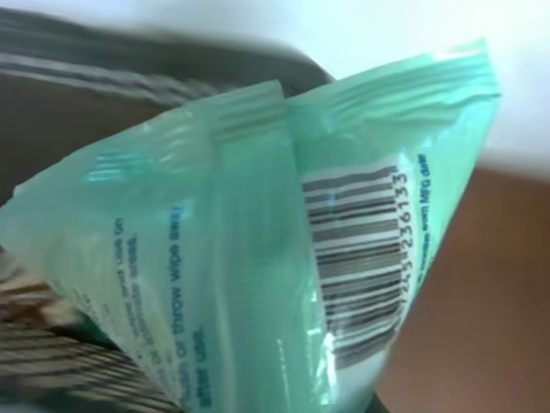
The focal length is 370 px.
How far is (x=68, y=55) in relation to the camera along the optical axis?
0.357 m

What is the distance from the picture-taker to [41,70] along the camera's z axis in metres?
0.368

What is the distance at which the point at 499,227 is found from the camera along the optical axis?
516 mm

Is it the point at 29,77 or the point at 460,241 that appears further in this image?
the point at 460,241

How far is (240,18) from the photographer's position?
0.451 metres

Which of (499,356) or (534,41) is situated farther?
(499,356)

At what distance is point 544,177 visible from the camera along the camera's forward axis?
0.541 meters

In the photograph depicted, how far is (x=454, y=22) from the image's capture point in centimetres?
38.0

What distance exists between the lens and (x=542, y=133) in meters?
0.491

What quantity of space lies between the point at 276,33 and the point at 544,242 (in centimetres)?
46.0

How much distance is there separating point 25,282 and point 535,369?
62.4cm

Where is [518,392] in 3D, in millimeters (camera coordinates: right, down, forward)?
(293, 224, 434)

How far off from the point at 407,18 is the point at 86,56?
0.328 m

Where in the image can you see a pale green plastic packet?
(303,252)

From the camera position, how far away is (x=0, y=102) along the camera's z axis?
0.392 m

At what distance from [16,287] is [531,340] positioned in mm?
634

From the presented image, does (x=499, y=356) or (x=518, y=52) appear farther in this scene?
(x=499, y=356)

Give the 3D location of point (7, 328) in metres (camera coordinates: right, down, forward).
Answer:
(-0.302, 0.138, 0.428)
